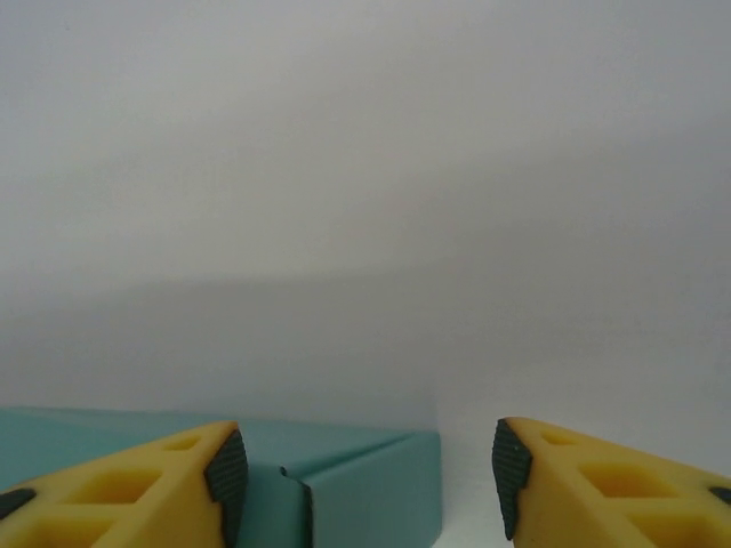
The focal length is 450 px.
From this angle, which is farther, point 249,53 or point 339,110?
point 249,53

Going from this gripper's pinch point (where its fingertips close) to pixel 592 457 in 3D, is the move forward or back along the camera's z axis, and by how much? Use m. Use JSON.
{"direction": "back", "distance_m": 0.021}

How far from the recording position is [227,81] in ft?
0.911

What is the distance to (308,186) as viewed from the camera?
0.236 meters

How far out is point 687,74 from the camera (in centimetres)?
17.3

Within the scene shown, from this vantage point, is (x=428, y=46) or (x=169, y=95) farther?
(x=169, y=95)

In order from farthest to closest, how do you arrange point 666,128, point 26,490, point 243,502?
point 666,128, point 243,502, point 26,490

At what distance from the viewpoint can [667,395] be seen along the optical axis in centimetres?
15.4

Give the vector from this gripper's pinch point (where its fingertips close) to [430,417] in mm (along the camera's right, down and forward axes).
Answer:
(25, 24, 92)

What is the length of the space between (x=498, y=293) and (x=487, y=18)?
0.135 m

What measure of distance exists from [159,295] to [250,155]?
0.323 ft

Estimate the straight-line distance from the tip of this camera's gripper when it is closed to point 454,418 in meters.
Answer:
0.098

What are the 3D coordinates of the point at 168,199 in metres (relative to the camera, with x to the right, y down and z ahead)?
(-0.125, -0.046, 0.277)

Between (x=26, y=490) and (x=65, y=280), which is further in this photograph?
(x=65, y=280)

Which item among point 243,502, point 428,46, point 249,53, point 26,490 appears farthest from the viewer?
point 249,53

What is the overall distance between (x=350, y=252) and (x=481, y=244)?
63 millimetres

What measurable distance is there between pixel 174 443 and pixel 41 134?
15.02 inches

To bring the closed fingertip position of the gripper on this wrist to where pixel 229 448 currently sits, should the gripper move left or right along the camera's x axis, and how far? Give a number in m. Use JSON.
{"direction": "left", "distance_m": 0.028}

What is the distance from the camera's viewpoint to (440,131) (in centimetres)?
21.2

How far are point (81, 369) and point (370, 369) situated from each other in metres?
0.197

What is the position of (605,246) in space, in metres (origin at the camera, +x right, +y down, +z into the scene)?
(0.093, -0.011, 0.173)

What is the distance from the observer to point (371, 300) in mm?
208

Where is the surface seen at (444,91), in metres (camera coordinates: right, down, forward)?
(0.037, -0.088, 0.215)

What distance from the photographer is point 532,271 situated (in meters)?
0.182

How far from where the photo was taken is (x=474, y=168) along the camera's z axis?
0.659ft

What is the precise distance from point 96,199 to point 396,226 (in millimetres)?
225

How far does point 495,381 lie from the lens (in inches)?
7.02
